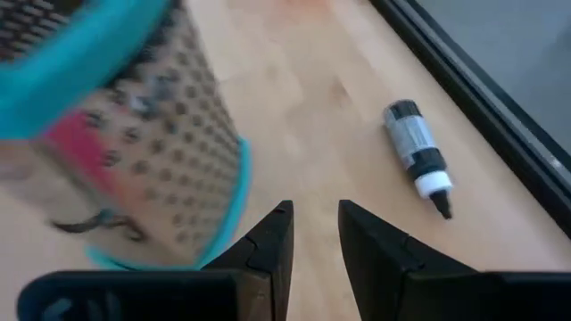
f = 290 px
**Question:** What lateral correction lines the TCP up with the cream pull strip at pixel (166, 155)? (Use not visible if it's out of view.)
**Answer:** not visible

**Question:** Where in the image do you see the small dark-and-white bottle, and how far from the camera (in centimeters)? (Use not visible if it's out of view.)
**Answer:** (417, 152), 26.0 centimetres

